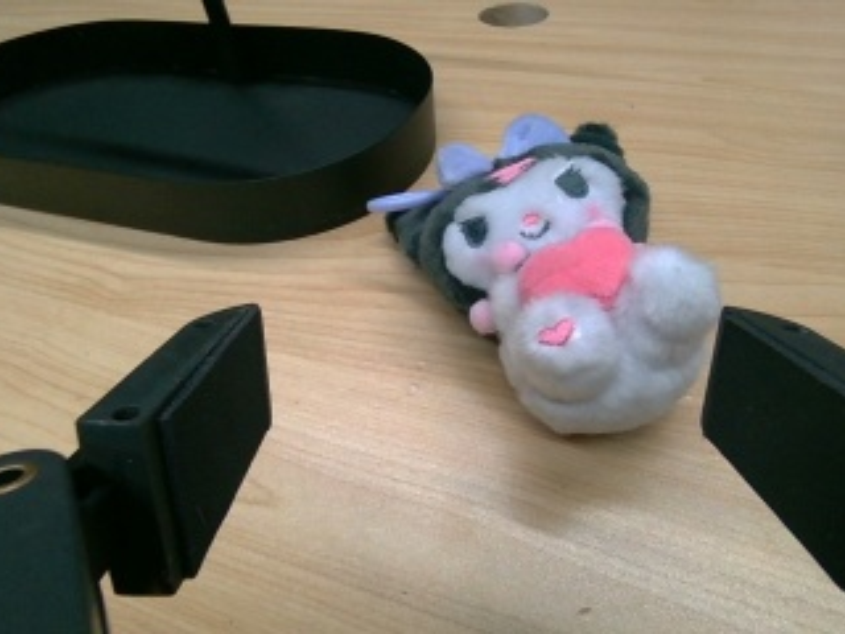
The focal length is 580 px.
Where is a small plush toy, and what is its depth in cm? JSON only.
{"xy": [595, 302], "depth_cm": 13.5}
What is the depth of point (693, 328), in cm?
13.2
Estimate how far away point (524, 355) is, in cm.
13.6
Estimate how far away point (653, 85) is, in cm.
31.6
